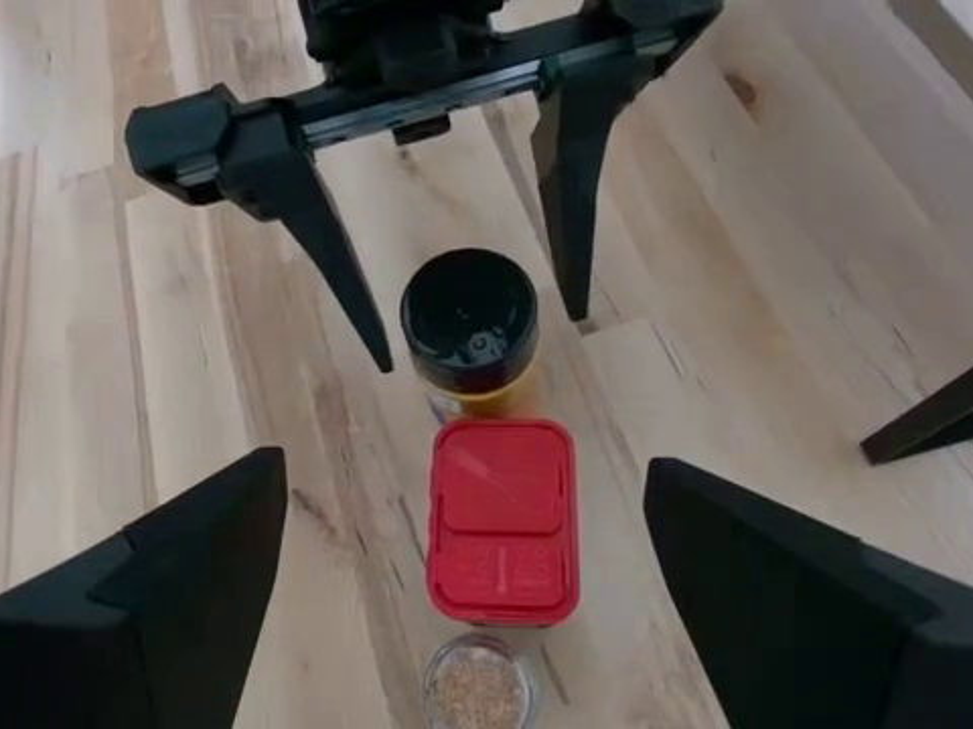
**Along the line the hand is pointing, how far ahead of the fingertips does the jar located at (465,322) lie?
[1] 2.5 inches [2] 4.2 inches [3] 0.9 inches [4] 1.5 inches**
2

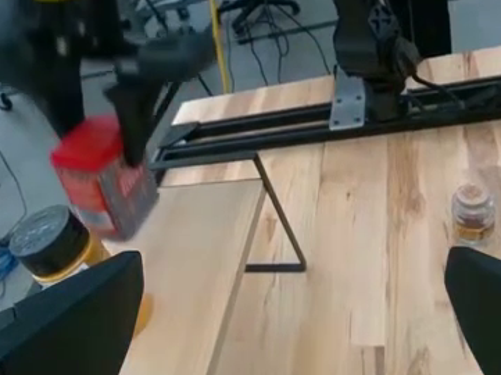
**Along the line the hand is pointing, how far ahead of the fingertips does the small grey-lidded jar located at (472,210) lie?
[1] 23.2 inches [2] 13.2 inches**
2

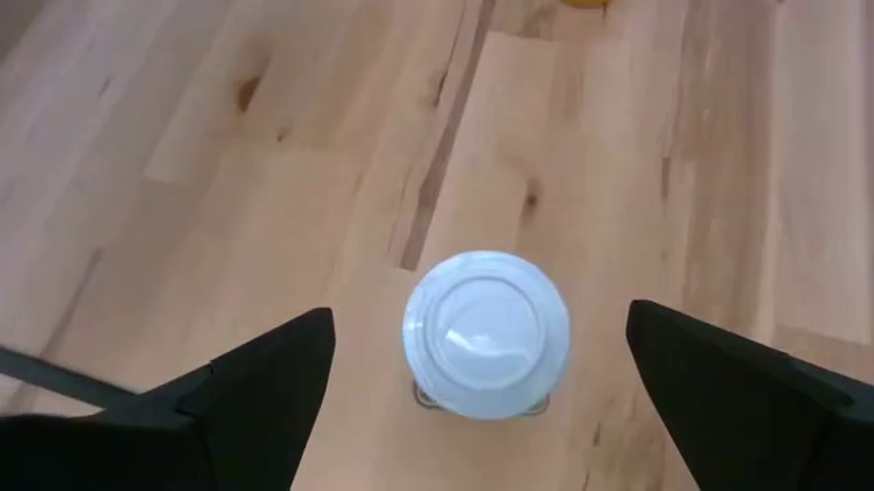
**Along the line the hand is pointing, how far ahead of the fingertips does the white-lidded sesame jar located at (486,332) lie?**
0.2 inches

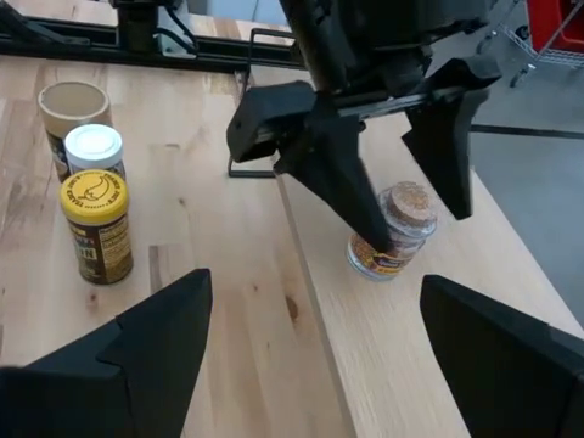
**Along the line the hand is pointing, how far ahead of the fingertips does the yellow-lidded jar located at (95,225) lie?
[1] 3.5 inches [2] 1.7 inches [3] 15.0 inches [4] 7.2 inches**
4

